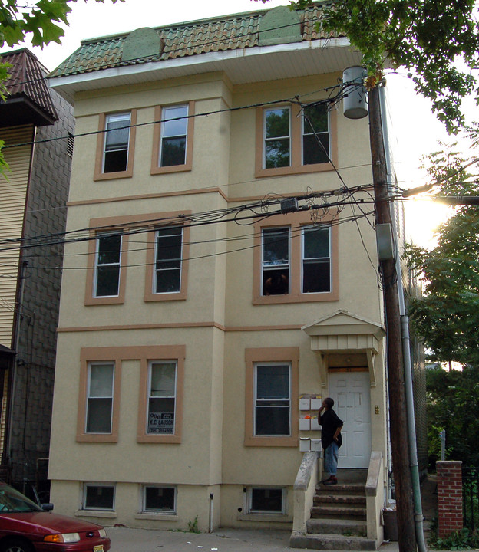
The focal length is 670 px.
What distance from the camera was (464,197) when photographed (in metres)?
10.5

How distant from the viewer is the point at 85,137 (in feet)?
56.6

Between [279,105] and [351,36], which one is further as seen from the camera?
[279,105]

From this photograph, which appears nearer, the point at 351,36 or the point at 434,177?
the point at 351,36

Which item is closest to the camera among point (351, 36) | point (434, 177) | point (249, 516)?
point (351, 36)

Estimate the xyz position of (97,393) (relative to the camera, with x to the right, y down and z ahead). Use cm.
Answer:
(-336, 278, 1570)

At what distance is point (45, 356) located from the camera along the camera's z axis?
18.3 m

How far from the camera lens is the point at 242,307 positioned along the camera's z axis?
15633mm

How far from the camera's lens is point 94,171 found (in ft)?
55.3

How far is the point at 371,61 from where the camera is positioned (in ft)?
32.1

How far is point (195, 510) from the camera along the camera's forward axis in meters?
14.0

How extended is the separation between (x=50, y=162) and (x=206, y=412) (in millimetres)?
9008

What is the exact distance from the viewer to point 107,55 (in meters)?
17.1

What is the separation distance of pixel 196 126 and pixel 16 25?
9.50m

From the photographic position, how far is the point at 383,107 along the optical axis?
1603cm

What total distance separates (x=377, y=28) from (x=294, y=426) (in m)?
8.49

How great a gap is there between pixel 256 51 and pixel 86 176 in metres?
5.26

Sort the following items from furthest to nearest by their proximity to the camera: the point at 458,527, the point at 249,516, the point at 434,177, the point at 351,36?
the point at 434,177
the point at 249,516
the point at 458,527
the point at 351,36

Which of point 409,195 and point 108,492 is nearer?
point 409,195

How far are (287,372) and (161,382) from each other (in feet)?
9.49

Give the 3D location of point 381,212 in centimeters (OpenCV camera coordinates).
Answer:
(237, -106, 1109)

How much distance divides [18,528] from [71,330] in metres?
6.85

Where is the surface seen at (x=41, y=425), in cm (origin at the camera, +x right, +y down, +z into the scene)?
(-530, 401, 1786)
